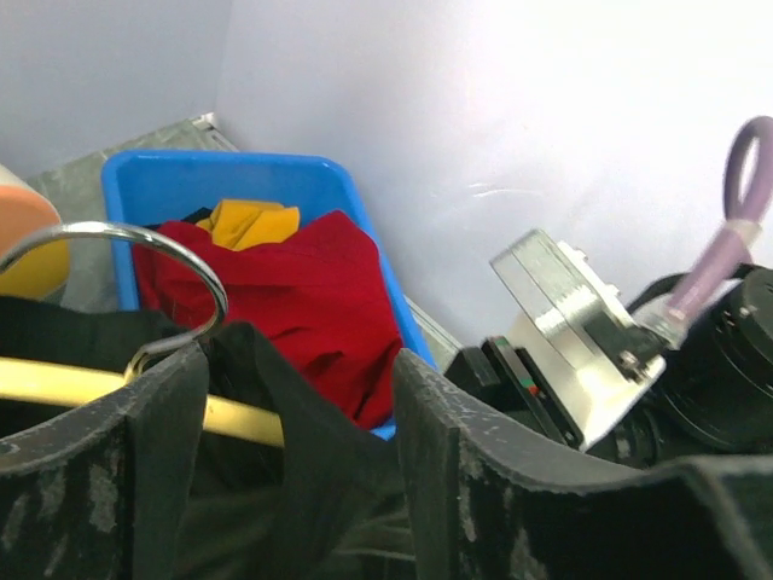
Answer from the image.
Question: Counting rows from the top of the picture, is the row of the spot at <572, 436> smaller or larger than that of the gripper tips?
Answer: larger

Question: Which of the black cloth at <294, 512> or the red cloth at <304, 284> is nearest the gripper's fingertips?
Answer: the black cloth

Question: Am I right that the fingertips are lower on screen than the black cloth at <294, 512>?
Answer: no

